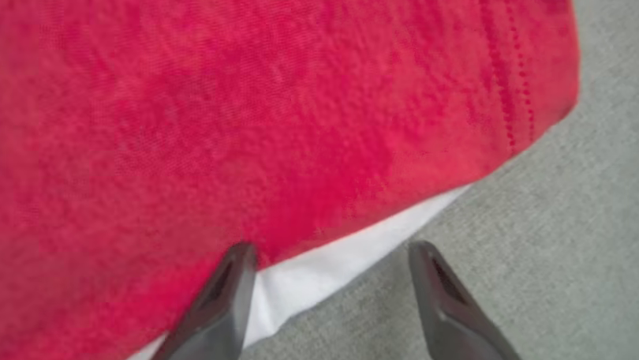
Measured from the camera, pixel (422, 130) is 12.1 cm away.
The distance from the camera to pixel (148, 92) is 10.1 cm.
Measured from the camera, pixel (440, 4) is 13.1 cm away.
